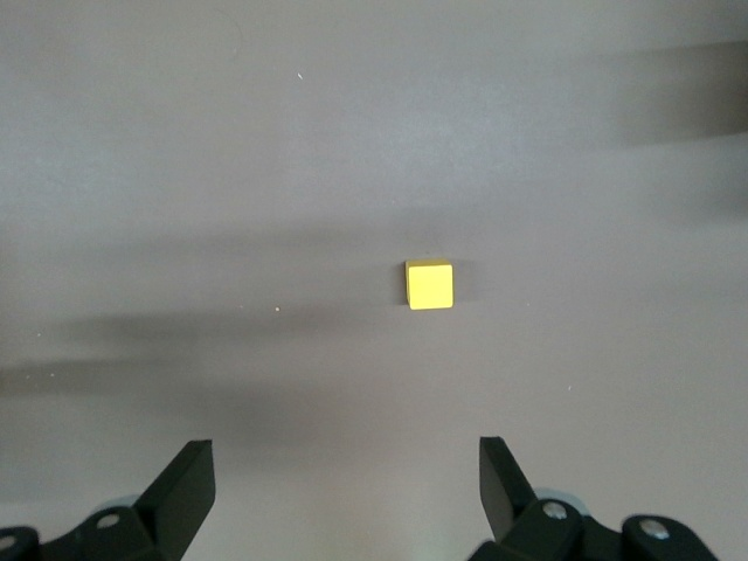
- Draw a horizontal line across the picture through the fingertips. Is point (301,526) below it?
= yes
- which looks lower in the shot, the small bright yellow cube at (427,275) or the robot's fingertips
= the robot's fingertips
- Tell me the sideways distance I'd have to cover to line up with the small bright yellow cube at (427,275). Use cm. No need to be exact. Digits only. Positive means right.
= +7
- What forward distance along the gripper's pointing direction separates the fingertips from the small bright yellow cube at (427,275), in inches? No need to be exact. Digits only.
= 14
